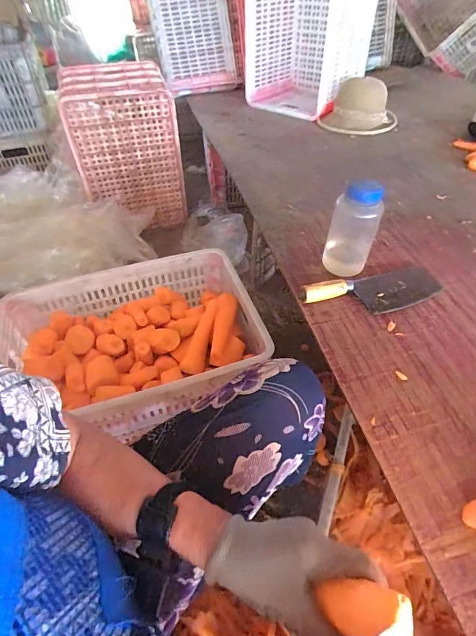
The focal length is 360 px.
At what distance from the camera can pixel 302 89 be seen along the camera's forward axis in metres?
1.481

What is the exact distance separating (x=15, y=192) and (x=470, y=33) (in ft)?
5.859

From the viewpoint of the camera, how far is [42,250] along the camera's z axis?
1099 millimetres

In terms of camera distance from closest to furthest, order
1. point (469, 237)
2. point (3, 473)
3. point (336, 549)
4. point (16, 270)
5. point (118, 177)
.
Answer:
point (3, 473) → point (336, 549) → point (469, 237) → point (16, 270) → point (118, 177)

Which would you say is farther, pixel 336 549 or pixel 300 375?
pixel 300 375

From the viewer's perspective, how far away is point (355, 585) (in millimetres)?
292

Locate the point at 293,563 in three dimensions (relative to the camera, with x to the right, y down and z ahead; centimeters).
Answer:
(4.5, 20.0, 29.5)

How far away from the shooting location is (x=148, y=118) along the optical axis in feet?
3.731

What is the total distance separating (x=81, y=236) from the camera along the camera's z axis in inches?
43.93

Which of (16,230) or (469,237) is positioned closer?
(469,237)

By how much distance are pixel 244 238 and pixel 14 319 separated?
2.448 ft

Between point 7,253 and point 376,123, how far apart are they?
125.1 cm

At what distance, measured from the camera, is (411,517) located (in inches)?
16.52

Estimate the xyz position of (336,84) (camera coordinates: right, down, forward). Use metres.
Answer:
(0.339, -0.800, 1.245)

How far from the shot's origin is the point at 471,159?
0.980m

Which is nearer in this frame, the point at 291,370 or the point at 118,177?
the point at 291,370

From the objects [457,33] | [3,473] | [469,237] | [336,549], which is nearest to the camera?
[3,473]

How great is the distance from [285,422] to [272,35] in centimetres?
144.2

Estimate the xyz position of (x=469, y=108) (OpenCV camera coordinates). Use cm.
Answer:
(77.9, -70.6, 122.2)

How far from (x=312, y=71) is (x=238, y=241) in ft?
2.528

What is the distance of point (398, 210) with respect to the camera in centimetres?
86.4

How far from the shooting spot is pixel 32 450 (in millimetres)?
298

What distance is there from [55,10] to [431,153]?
1.883 meters
